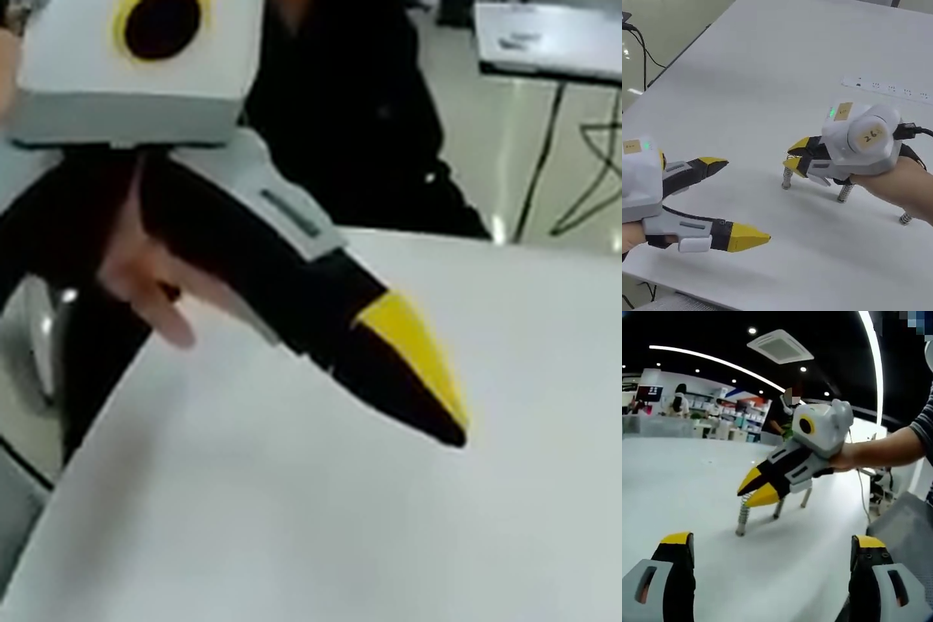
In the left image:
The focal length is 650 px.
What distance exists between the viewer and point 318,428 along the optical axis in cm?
29.1

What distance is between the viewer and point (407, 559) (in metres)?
0.22

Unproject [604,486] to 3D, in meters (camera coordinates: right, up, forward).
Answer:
(0.123, -0.074, 0.244)

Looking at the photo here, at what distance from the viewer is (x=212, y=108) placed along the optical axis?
0.652ft

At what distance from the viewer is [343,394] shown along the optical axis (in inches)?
12.24

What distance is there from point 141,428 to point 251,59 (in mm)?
177

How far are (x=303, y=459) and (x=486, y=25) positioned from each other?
0.39 meters

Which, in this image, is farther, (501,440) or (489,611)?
(501,440)

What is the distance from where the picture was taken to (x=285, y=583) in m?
0.22

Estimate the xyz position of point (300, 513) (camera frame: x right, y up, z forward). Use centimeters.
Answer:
(-0.7, -7.7, 24.7)

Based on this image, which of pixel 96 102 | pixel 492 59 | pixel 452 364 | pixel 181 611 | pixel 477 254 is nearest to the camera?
pixel 96 102

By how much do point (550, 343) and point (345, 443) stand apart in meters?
0.14

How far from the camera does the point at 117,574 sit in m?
0.23

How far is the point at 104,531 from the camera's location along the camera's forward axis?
248mm

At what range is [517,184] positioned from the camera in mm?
2563

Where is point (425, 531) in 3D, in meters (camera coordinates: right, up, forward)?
(0.041, -0.083, 0.233)

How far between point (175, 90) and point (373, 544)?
0.563ft

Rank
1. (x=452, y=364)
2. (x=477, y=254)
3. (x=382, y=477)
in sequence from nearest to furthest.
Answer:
(x=382, y=477) < (x=452, y=364) < (x=477, y=254)

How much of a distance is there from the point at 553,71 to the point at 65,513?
379 mm

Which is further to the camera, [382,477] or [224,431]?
[224,431]

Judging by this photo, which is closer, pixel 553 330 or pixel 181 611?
pixel 181 611

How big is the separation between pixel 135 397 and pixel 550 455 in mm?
206

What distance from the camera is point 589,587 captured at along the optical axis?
0.20m
